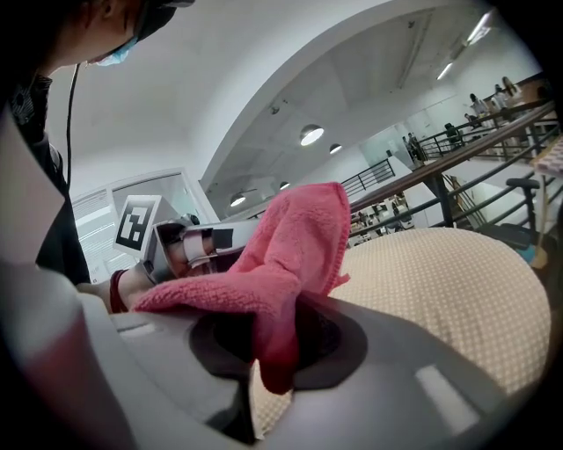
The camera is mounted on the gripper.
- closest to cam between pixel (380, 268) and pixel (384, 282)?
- Pixel (384, 282)
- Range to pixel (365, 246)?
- ~0.72 meters
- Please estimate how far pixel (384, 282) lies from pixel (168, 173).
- ~2.40 meters
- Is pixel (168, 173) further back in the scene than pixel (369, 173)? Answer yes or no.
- No
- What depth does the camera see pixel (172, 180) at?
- ~1.51 meters
